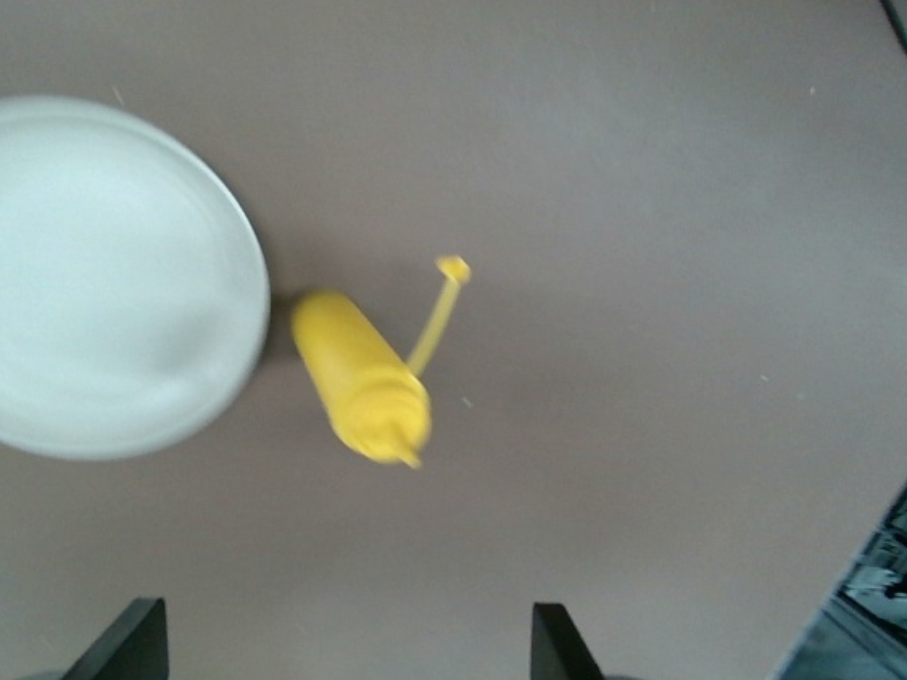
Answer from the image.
<question>Please tell me how far I should go up or down in the gripper frame to center on the yellow squeeze bottle.</question>
<answer>Should be 4.0 centimeters up.</answer>
<question>How much farther forward along the tool axis is the yellow squeeze bottle than the fingertips?</question>
<answer>It's 14.8 centimeters.</answer>
